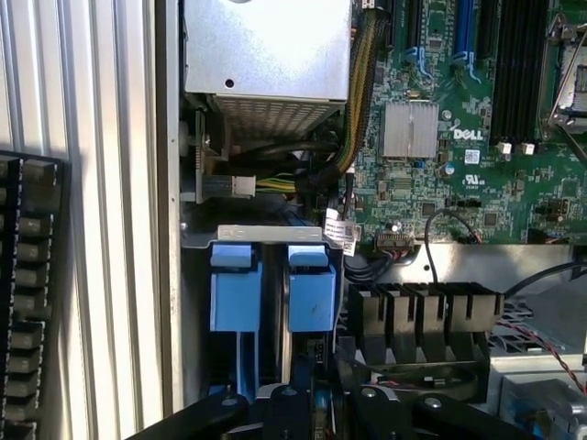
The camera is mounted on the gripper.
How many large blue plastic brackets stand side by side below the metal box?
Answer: Two
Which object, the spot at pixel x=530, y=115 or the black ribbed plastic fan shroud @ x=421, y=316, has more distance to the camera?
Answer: The spot at pixel x=530, y=115
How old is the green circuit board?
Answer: Can't tell from the photo
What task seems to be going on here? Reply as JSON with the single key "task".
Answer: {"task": "working inside an open desktop computer"}
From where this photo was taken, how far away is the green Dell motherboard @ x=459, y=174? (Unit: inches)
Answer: 11.7 inches
